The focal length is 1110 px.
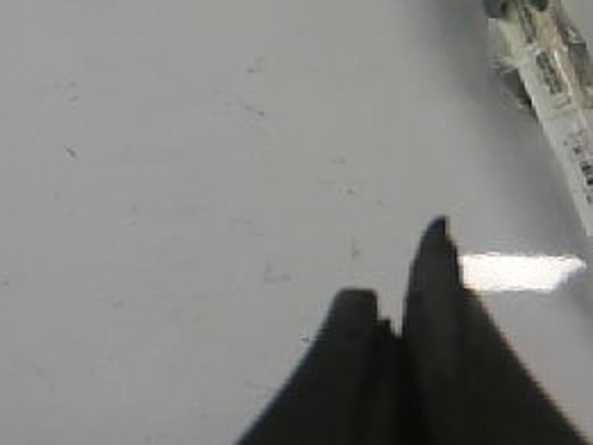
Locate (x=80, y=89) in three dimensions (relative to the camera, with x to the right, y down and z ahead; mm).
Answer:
(-67, -42, 356)

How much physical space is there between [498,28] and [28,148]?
0.150 m

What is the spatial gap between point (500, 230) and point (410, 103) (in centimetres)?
4.9

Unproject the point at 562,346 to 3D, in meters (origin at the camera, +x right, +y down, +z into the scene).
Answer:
(0.079, 0.037, 0.330)

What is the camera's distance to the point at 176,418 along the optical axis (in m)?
0.339

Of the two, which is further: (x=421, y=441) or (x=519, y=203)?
(x=519, y=203)

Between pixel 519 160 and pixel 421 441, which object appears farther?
pixel 519 160

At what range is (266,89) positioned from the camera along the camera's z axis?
0.351m

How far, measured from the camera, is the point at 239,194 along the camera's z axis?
347mm

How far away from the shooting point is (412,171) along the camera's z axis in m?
0.343

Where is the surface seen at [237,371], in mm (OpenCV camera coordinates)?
(-17, 44, 339)

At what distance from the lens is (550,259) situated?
1.098 ft

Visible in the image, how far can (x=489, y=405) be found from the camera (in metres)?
0.094

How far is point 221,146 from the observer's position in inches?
13.77

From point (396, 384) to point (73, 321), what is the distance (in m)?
0.243

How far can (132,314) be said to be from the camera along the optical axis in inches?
13.58

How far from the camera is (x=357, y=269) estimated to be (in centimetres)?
34.1

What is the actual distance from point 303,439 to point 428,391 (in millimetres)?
16

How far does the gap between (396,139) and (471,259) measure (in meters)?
0.044

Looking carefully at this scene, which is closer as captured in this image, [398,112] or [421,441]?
[421,441]

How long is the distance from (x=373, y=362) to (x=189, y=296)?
0.778ft
